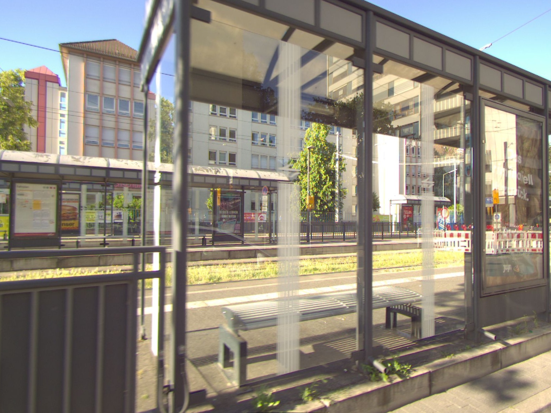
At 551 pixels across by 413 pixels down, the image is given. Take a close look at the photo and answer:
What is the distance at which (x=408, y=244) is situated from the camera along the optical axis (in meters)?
16.3

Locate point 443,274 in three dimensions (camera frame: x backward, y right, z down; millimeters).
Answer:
(-6393, 3226, 1259)

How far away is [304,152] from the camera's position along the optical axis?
44.4m

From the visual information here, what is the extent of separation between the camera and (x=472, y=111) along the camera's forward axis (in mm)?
3176

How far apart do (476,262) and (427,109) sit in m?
1.50

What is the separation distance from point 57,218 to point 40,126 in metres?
37.4

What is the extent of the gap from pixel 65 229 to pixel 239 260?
1138cm

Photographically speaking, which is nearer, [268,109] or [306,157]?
[268,109]

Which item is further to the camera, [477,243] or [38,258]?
[38,258]

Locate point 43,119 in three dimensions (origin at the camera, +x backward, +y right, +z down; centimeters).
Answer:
(-4208, -2808, -1015)

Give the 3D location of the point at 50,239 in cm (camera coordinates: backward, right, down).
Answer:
(-1197, -775, 108)

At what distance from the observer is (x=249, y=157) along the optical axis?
162 feet

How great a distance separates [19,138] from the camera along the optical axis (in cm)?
3547

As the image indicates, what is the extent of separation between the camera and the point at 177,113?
1836 mm

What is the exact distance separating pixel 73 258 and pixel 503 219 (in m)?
10.3

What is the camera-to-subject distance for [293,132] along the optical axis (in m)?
2.21

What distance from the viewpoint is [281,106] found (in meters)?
2.20

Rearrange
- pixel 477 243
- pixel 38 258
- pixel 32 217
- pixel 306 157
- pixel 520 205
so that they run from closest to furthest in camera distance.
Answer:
pixel 477 243
pixel 520 205
pixel 38 258
pixel 32 217
pixel 306 157

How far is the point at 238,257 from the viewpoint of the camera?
11.9m

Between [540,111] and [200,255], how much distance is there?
9810 mm

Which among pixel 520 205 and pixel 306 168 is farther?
pixel 306 168

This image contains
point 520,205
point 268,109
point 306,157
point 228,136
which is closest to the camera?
point 268,109

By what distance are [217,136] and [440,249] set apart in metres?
37.5
